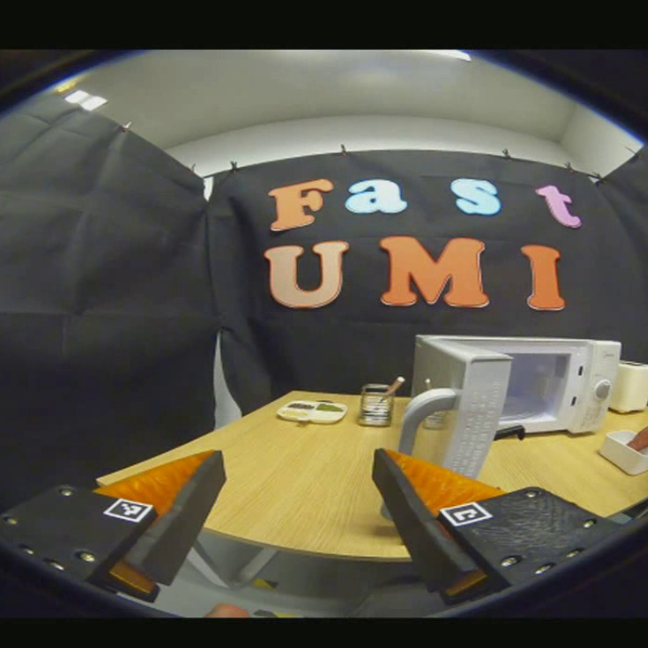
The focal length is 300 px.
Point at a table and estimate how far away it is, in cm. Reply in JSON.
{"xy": [275, 473], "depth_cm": 41.7}
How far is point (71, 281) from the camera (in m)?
0.625
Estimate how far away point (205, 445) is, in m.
0.502
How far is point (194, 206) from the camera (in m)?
1.178
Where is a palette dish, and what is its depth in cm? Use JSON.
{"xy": [312, 410], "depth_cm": 74.0}
